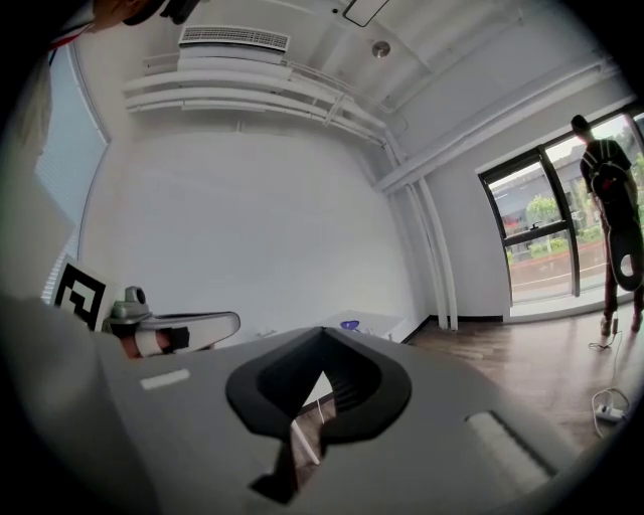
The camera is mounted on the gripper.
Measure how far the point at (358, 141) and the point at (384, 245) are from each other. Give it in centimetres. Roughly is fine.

174

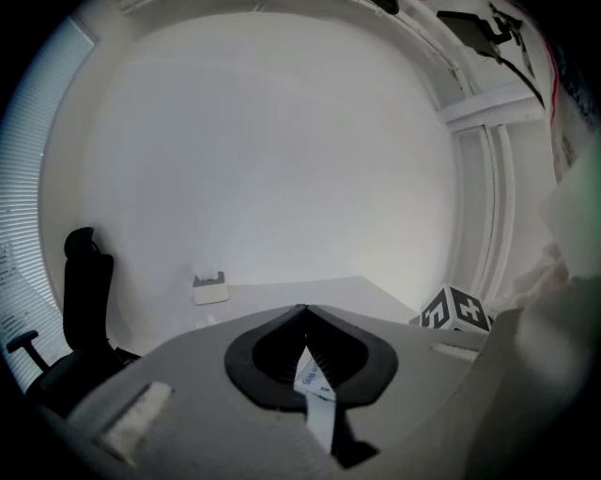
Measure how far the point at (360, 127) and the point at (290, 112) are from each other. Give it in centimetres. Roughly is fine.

35

